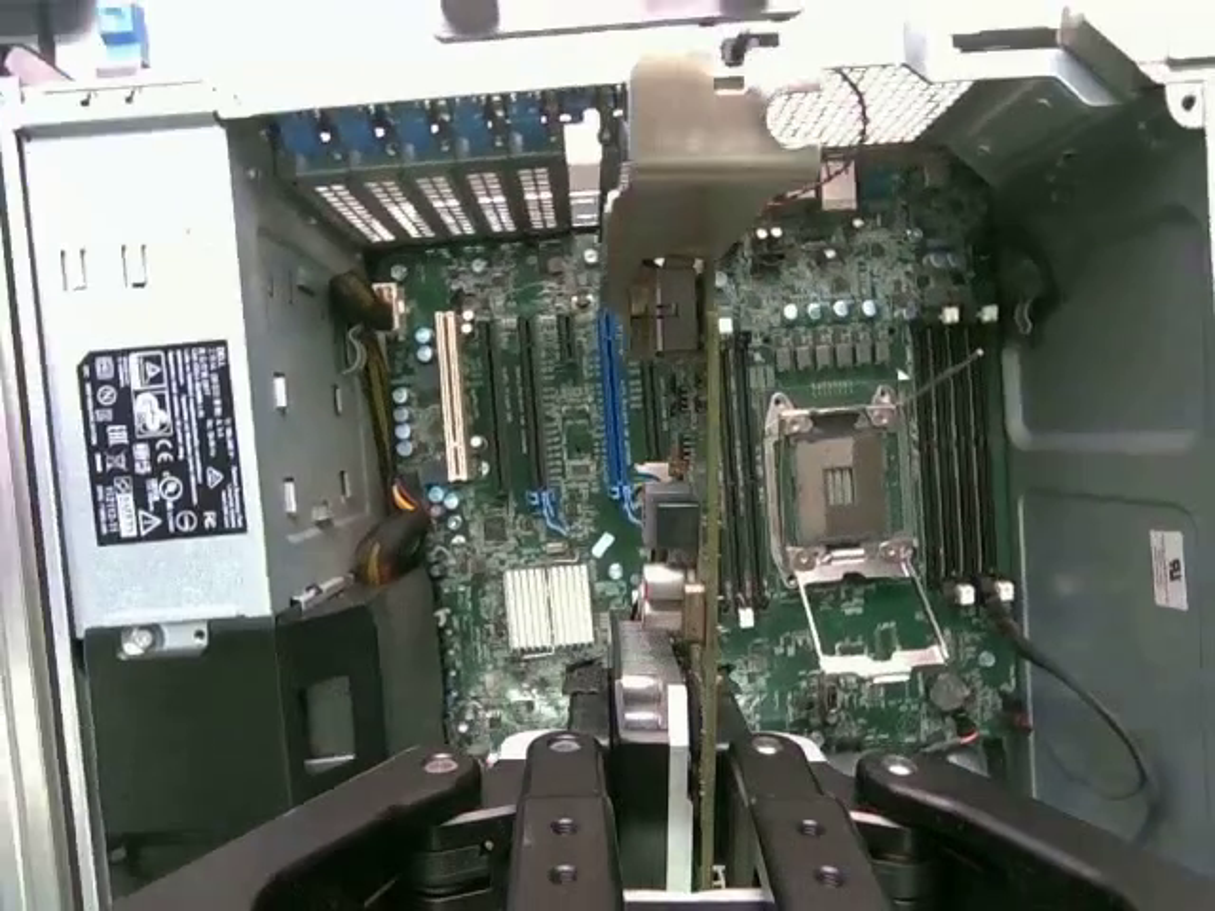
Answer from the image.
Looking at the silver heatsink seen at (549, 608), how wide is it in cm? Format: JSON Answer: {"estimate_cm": 4.4}
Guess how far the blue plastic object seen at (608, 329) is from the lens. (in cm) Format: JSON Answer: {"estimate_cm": 38.6}
